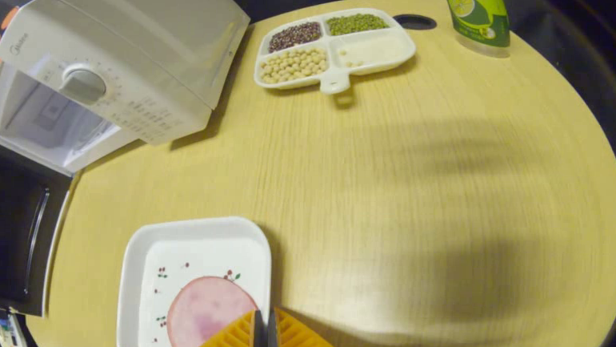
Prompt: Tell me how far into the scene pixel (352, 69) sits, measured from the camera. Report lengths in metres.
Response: 0.20 metres.

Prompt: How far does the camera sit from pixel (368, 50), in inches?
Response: 8 inches.

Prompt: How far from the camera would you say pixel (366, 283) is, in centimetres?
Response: 13 centimetres.

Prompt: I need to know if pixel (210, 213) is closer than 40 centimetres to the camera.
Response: Yes.

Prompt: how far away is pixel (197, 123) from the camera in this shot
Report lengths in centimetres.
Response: 22 centimetres.

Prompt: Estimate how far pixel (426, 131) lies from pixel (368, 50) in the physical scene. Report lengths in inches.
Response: 4 inches.

